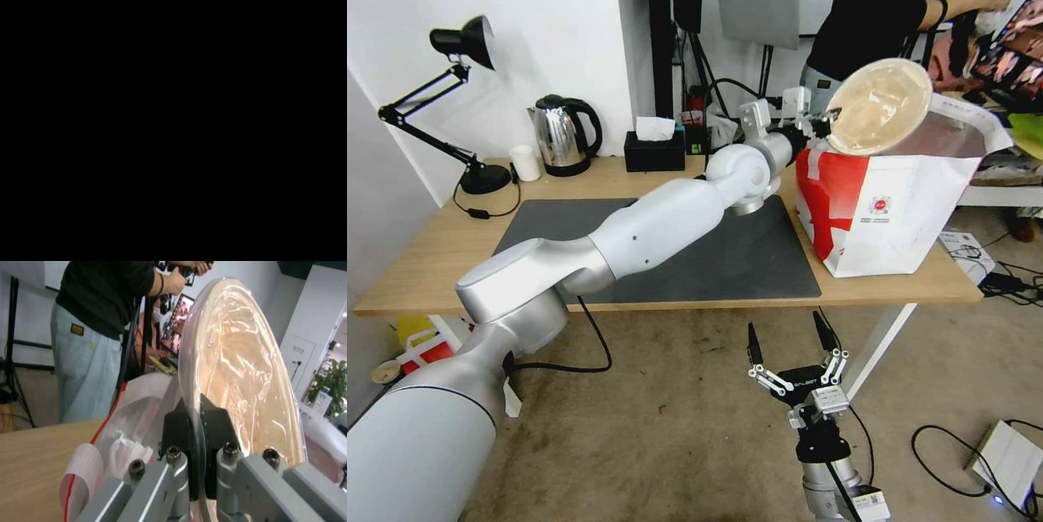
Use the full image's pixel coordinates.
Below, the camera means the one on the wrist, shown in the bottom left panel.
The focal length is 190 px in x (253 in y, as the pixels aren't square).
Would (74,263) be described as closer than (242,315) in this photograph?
No

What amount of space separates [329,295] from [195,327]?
19.687 feet

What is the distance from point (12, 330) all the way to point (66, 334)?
0.989 meters

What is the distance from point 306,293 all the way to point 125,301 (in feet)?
18.351

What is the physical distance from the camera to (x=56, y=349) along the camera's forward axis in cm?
79.8

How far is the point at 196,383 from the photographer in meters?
0.125

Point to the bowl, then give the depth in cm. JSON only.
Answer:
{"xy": [240, 374], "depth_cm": 20.4}

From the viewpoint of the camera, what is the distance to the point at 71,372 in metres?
0.798

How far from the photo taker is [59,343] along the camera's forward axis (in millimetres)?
780

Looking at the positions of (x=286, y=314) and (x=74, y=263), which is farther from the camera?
(x=286, y=314)

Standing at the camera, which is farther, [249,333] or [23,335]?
[23,335]

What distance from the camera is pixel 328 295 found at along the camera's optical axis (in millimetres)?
4508

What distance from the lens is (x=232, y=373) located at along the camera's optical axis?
201 millimetres

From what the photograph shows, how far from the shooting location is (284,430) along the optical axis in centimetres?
20.5

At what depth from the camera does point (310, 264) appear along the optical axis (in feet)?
15.729

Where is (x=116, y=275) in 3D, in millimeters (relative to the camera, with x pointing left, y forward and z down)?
(230, 768, -348)

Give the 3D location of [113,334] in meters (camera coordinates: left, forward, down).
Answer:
(0.259, 0.830, -0.185)

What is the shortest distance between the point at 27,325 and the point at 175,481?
252.0 centimetres
